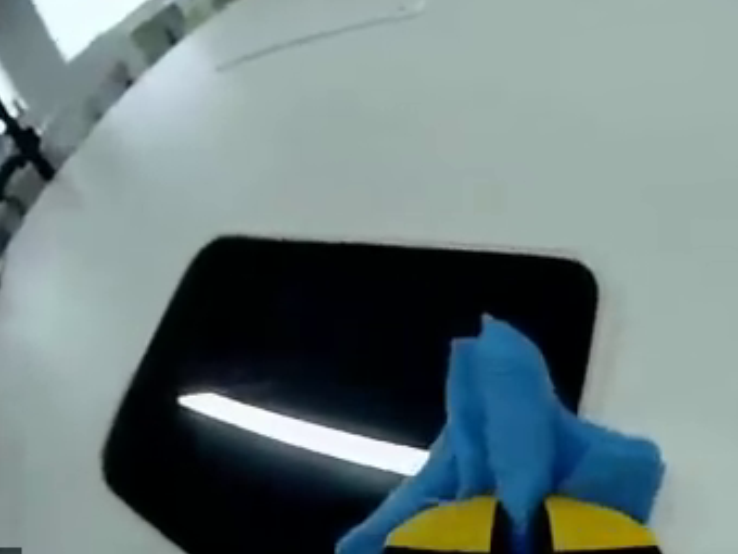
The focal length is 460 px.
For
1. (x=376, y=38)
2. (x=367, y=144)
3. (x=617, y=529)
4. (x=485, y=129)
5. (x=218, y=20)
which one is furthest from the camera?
(x=218, y=20)

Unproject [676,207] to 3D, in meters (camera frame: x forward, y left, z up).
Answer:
(0.162, -0.128, 0.032)

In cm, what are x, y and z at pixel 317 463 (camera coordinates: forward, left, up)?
(15.8, 2.1, -6.7)

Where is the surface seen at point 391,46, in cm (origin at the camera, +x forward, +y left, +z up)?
(36.7, -0.9, 20.0)

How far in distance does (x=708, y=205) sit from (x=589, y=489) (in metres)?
0.139

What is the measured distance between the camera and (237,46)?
23.66 inches

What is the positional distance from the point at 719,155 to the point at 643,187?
0.049 metres

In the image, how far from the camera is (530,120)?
0.232 meters

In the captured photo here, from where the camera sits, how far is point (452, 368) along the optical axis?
132mm

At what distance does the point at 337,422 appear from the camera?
16.4cm

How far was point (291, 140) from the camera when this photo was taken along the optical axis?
0.322 m

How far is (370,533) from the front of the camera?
12.5 centimetres

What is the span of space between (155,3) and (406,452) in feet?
18.515

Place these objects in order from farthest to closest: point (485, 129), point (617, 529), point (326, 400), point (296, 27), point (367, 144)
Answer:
point (296, 27) > point (367, 144) > point (485, 129) > point (326, 400) > point (617, 529)

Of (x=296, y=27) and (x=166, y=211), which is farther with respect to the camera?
(x=296, y=27)

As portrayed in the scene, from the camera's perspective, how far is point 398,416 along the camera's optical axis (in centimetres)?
15.6

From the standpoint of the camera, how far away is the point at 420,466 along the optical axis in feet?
0.462

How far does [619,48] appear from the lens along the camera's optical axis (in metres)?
0.250

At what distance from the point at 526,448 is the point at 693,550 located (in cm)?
6.5

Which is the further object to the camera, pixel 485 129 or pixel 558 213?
pixel 485 129

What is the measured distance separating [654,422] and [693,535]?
0.133ft
